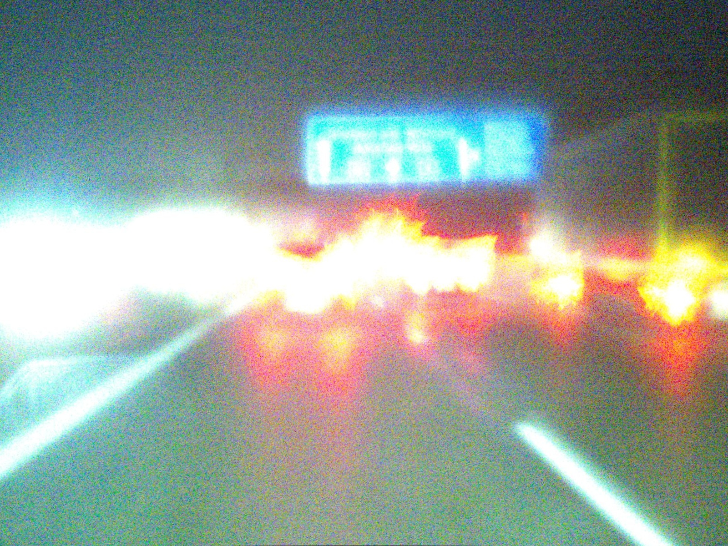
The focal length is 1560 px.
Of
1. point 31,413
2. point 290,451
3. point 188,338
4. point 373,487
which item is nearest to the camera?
point 373,487

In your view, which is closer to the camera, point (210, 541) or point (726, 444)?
point (210, 541)

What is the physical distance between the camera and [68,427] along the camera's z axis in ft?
42.8

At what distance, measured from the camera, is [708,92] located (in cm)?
2585

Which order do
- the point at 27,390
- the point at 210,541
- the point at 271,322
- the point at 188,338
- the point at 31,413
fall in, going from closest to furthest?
1. the point at 210,541
2. the point at 31,413
3. the point at 27,390
4. the point at 188,338
5. the point at 271,322

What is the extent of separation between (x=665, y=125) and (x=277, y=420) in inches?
557

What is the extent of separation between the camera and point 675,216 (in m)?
26.0

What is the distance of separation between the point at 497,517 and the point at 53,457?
4.09m

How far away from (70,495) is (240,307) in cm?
1912

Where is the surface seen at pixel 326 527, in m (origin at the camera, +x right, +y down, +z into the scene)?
(-0.20, 1.38, 8.53)

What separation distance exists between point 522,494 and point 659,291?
55.2 feet

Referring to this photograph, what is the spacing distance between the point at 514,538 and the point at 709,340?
18419 mm

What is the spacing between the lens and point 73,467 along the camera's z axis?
34.5 ft

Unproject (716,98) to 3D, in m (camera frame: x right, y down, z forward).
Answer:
(5.83, -2.87, 25.86)

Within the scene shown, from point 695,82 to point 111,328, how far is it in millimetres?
10503

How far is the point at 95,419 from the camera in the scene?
45.8 feet

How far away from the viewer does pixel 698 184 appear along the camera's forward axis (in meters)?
25.9

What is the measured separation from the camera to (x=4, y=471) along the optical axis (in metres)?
10.5

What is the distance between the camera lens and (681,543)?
8.02 metres

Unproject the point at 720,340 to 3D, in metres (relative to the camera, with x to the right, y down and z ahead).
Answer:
(5.95, 1.12, 26.13)

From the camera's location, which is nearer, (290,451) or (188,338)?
(290,451)

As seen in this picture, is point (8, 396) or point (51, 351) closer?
point (8, 396)

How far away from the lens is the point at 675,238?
25952 millimetres
